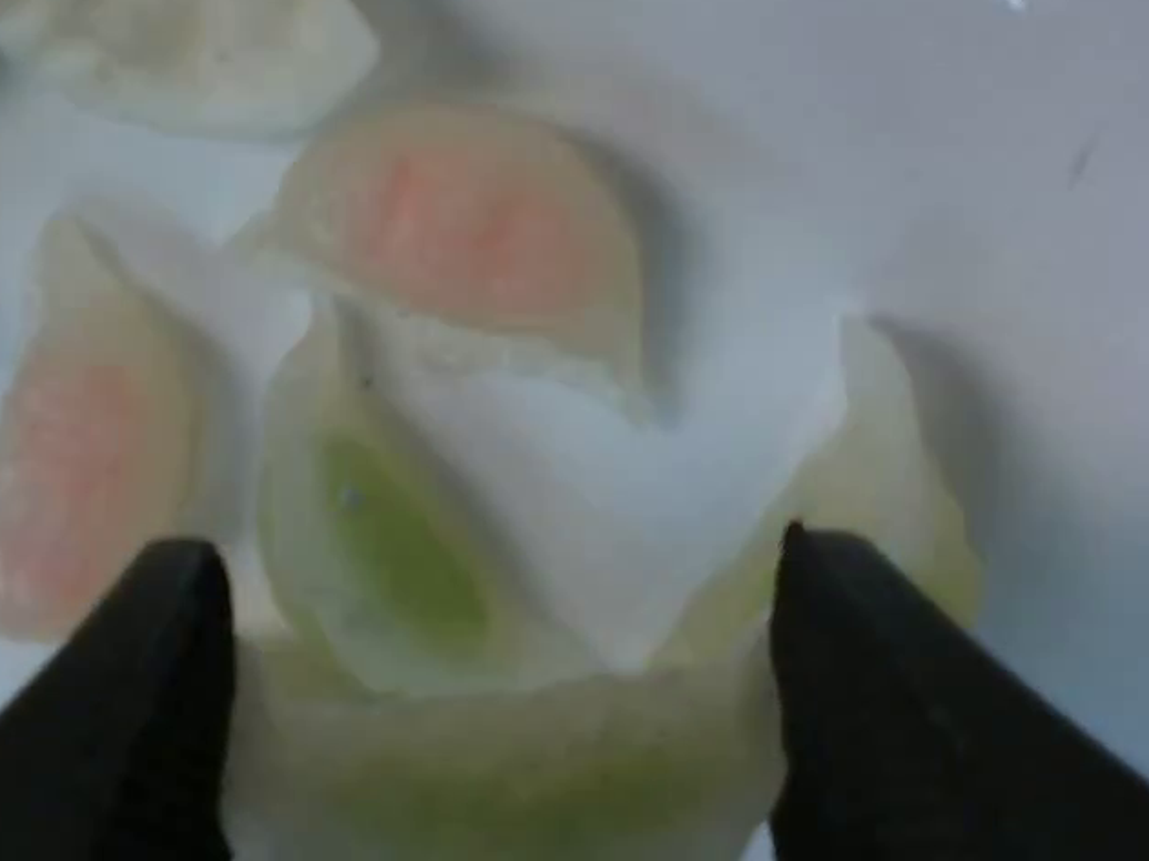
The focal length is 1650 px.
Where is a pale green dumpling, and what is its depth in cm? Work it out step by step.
Position in the image: (397, 599)
Endpoints: (276, 595), (439, 483)
Apparent span = √((439 - 276)² + (595 - 483)²) = 198 px
Real span ≈ 2.1 cm
Distance = focal length · real span / apparent span = 1650 · 2.1 / 198 = 17.5 cm
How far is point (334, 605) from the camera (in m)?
0.171
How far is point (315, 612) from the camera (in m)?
0.172
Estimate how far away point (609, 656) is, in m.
0.179
